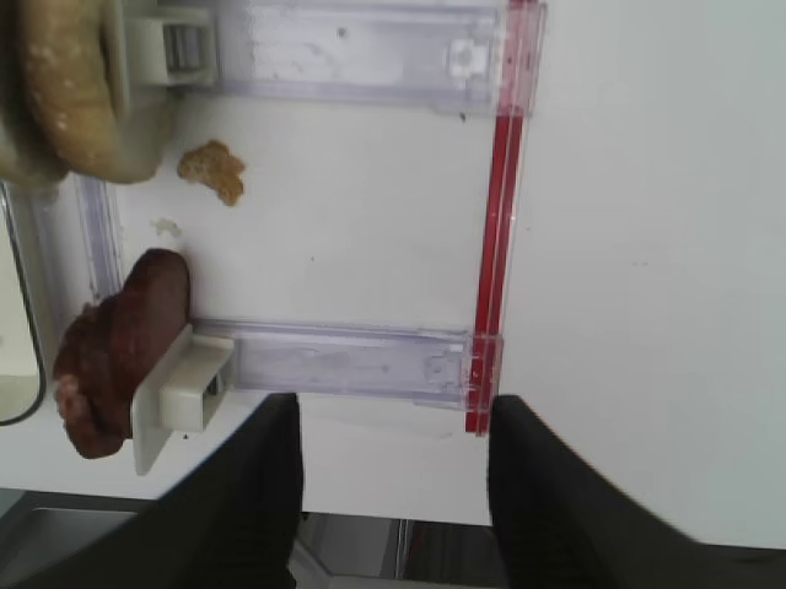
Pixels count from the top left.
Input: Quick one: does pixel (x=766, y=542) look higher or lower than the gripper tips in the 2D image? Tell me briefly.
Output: In the 2D image, pixel (x=766, y=542) appears lower than the gripper tips.
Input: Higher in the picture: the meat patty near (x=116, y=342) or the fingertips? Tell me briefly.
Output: The meat patty near (x=116, y=342) is higher in the picture.
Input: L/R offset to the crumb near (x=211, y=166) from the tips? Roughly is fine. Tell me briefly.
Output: 0.07 metres left, more or less.
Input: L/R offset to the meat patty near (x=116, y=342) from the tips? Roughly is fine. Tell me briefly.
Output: 0.10 metres left, more or less.
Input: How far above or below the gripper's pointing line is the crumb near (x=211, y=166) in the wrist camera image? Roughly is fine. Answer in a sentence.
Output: Move 0.03 metres up.
